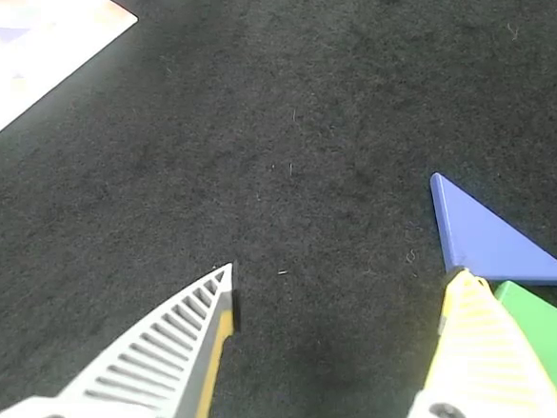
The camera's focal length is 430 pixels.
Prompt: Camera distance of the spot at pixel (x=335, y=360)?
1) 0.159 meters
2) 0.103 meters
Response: 1)

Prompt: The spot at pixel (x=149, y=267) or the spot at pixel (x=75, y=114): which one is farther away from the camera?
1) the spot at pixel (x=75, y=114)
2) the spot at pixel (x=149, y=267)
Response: 1)

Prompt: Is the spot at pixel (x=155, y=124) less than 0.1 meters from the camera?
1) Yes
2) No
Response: 2)

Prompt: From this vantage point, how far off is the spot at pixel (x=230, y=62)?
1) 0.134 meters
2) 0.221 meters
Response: 2)

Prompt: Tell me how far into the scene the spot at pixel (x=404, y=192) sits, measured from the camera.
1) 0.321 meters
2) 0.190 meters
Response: 2)

